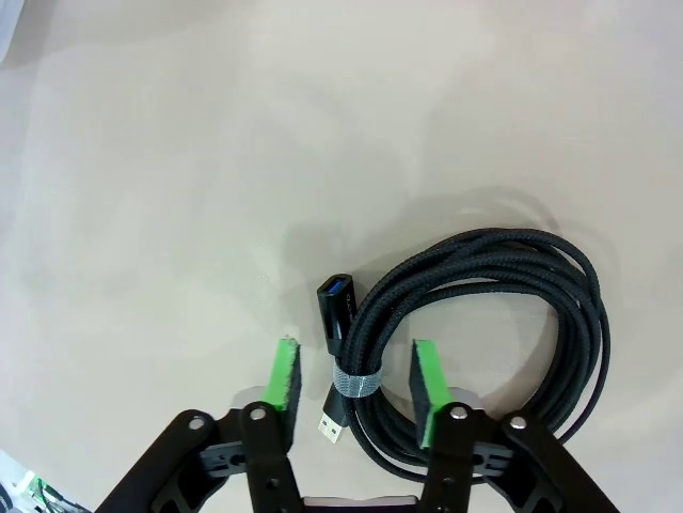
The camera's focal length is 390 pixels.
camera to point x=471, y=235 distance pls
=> 14.0 centimeters.
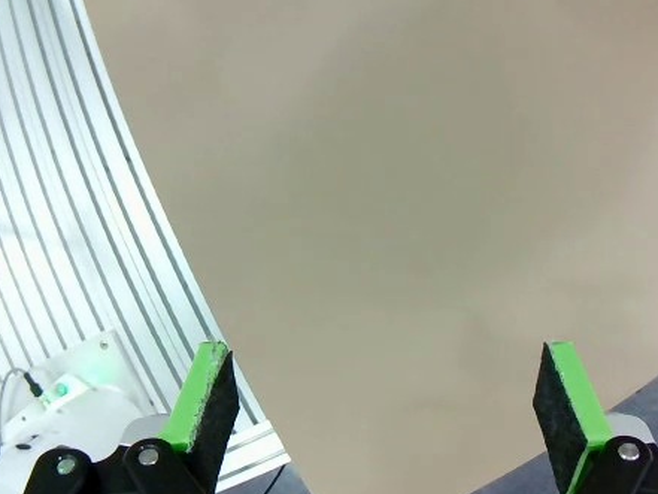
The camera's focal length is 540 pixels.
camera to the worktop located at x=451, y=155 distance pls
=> 48.8 centimeters.
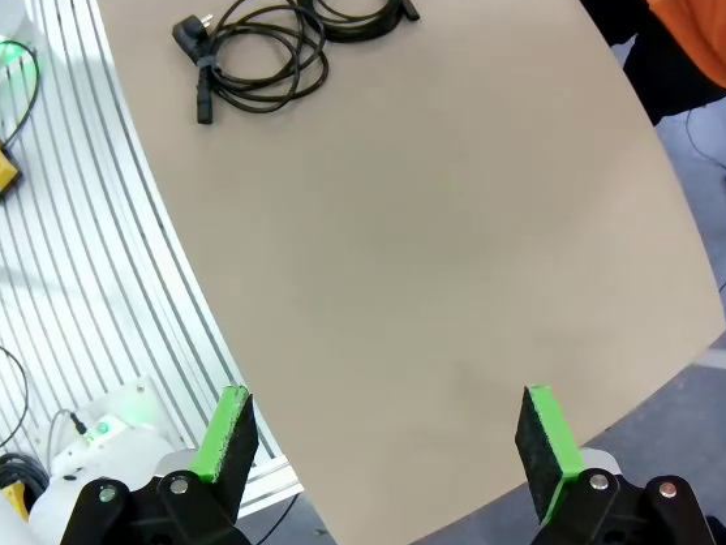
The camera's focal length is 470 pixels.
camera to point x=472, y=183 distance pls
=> 50.4 centimeters.
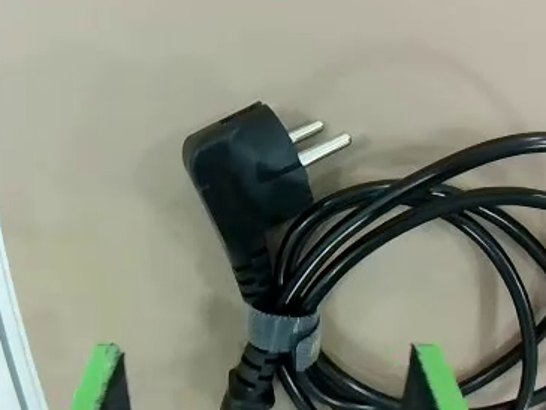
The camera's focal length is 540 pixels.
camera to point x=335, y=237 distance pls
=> 16.9 centimeters.
